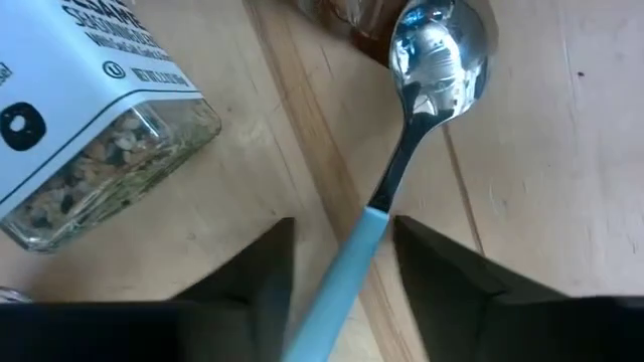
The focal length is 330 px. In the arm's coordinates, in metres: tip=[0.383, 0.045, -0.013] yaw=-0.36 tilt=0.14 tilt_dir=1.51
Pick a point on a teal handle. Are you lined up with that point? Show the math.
Teal handle: pixel (309, 348)
Going straight down, the gripper lands at: (351, 233)
Offset right in the image ≈ -0.012 m
Offset up in the image ≈ -0.025 m
Image right, in the arm's axes = (cos(yaw), sin(yaw)) = (cos(-0.36), sin(-0.36)) = (0.936, -0.352)
Image up, in the arm's axes = (-sin(yaw), cos(yaw)) = (0.352, 0.936)
Move = offset right · image right + offset up · image up = -0.012 · (0.936, -0.352) + (-0.025) · (0.352, 0.936) = (-0.020, -0.019) m
Target = tip + move = (0.383, 0.045) + (-0.020, -0.019) = (0.363, 0.026) m
Distance to move = √((-0.020)² + (-0.019)²) = 0.028 m
Lined up (within 0.02 m)? 0.028 ≥ 0.02, so no
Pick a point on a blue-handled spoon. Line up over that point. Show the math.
Blue-handled spoon: pixel (441, 46)
Going straight down, the gripper lands at: (351, 233)
Offset right in the image ≈ 0.020 m
Offset up in the image ≈ 0.056 m
Image right, in the arm's axes = (cos(yaw), sin(yaw)) = (cos(-0.36), sin(-0.36)) = (0.936, -0.352)
Image up, in the arm's axes = (-sin(yaw), cos(yaw)) = (0.352, 0.936)
Move = offset right · image right + offset up · image up = 0.020 · (0.936, -0.352) + 0.056 · (0.352, 0.936) = (0.038, 0.045) m
Target = tip + move = (0.383, 0.045) + (0.038, 0.045) = (0.421, 0.090) m
Distance to move = √(0.038² + 0.045²) = 0.059 m
Lined up already (within 0.02 m)? 0.059 ≥ 0.02, so no
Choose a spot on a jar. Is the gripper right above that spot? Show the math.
Jar: pixel (86, 165)
Going straight down, the gripper lands at: (351, 233)
Offset right in the image ≈ -0.049 m
Offset up in the image ≈ 0.032 m
Image right, in the arm's axes = (cos(yaw), sin(yaw)) = (cos(-0.36), sin(-0.36)) = (0.936, -0.352)
Image up, in the arm's axes = (-sin(yaw), cos(yaw)) = (0.352, 0.936)
Move = offset right · image right + offset up · image up = -0.049 · (0.936, -0.352) + 0.032 · (0.352, 0.936) = (-0.035, 0.047) m
Target = tip + move = (0.383, 0.045) + (-0.035, 0.047) = (0.348, 0.092) m
Distance to move = √((-0.035)² + 0.047²) = 0.059 m
Lined up (within 0.02 m)? 0.059 ≥ 0.02, so no
